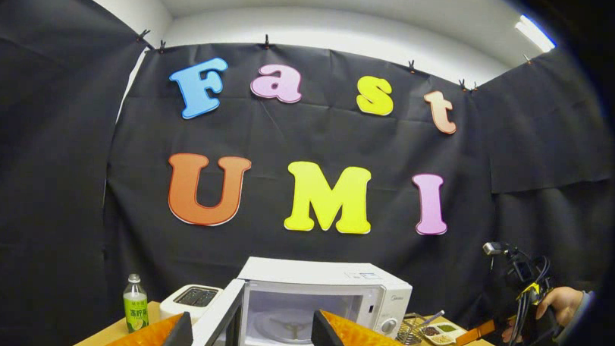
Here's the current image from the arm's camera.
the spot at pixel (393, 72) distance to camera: 1.141 metres
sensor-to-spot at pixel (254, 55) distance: 1.034 metres
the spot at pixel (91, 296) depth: 0.484 metres
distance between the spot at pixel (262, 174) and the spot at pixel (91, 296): 0.843 metres
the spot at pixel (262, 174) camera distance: 0.884 metres
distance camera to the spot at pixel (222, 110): 0.923 metres
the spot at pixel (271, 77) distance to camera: 1.011 metres
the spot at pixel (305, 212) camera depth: 0.873 metres
